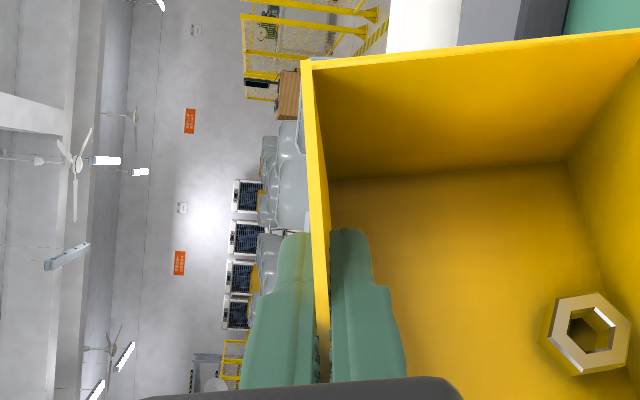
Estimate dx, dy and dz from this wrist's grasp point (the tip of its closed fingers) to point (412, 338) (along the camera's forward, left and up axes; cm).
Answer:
(1.9, -3.0, -3.1)

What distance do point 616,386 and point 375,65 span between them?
0.428 ft

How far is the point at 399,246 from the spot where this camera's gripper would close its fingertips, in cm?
4.3

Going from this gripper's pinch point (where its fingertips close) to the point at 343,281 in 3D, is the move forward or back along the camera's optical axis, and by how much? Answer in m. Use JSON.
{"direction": "back", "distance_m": 0.035}

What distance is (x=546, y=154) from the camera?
205mm

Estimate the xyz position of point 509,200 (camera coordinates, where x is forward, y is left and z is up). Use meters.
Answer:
(0.205, -0.072, 0.000)

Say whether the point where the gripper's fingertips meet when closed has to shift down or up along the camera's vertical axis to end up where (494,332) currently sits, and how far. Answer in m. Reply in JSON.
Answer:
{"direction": "down", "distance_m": 0.029}

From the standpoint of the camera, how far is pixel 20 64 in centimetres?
662.5

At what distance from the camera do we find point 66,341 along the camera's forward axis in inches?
321.69

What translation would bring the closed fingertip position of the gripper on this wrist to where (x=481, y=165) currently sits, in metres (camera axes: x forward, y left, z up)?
(0.042, -0.061, 0.031)

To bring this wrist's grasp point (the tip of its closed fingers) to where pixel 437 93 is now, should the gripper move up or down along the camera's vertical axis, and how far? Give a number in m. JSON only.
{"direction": "up", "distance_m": 0.050}

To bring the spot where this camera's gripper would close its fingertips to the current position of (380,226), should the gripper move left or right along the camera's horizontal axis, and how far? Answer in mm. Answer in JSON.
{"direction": "right", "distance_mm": 21}

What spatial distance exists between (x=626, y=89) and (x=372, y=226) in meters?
0.10

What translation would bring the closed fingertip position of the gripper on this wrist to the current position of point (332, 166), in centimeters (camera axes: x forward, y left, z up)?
(3.4, -0.3, 3.0)

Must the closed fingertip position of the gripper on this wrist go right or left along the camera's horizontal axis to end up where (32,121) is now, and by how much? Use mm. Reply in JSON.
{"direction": "left", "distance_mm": 3096}

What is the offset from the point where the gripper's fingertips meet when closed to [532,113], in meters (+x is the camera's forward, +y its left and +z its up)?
(0.010, -0.068, 0.046)

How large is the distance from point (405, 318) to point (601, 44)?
0.347 feet

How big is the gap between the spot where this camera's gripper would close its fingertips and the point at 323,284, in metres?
0.04

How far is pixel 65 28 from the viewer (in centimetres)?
666.5

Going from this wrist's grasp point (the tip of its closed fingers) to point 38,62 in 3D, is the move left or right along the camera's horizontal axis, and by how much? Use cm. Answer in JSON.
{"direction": "left", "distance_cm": 348.8}
